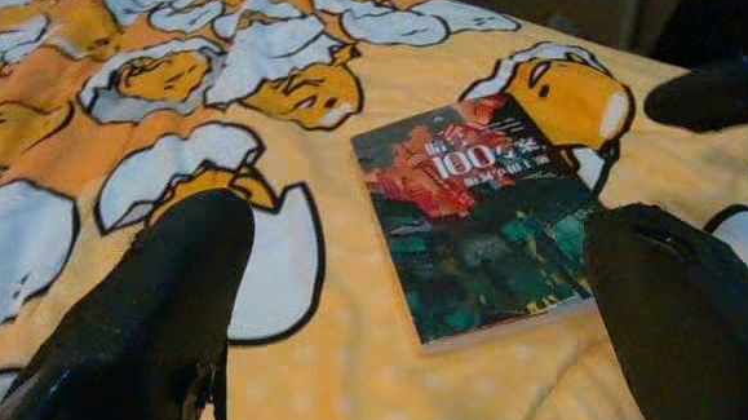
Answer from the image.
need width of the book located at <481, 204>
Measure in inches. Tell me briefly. The book located at <481, 204> has a width of 5.3 inches.
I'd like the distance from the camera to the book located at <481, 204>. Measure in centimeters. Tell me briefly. Looking through the camera, the book located at <481, 204> is about 34.6 centimeters away.
